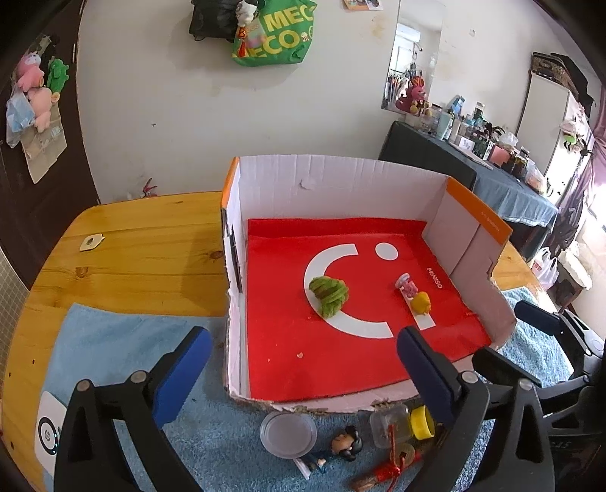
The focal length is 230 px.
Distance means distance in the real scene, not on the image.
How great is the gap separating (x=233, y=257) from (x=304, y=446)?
165mm

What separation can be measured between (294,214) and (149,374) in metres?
0.243

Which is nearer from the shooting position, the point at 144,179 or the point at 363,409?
the point at 363,409

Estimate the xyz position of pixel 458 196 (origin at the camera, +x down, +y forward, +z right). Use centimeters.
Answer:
(-8.8, 24.9, 20.5)

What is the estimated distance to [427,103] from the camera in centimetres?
91.8

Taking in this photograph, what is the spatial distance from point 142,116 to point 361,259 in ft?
4.318

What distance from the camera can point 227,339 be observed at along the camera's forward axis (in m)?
0.145

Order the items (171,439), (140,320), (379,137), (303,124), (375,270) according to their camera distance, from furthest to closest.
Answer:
1. (379,137)
2. (303,124)
3. (375,270)
4. (140,320)
5. (171,439)

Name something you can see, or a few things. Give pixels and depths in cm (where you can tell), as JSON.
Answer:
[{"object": "yellow toy", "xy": [421, 303], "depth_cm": 22.0}, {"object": "open cardboard box", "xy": [341, 178], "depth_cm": 25.9}, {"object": "wooden table", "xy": [132, 245], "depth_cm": 27.3}, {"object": "clear lid", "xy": [288, 433]}, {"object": "small tag", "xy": [90, 242]}, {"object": "dark side table", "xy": [492, 178], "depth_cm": 65.6}]

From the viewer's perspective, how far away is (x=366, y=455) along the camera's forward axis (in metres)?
0.131

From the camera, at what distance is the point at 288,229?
0.288 meters

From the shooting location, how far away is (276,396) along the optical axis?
0.156 m

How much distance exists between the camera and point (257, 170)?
0.234 m

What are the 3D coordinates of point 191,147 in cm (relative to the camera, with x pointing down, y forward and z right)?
(-61.7, 103.1, -60.2)

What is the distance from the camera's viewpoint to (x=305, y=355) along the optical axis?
187 mm

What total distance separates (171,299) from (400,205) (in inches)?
12.18

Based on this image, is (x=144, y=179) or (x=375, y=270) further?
(x=144, y=179)

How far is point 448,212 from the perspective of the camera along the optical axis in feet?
0.910
